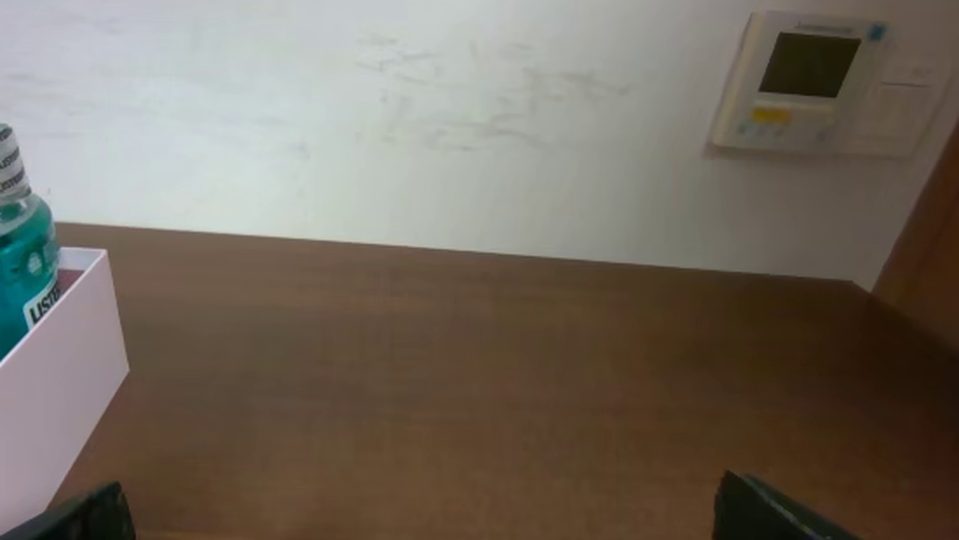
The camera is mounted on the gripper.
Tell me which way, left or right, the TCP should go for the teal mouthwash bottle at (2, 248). Left
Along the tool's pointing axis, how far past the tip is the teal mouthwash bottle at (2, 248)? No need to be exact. 18 cm
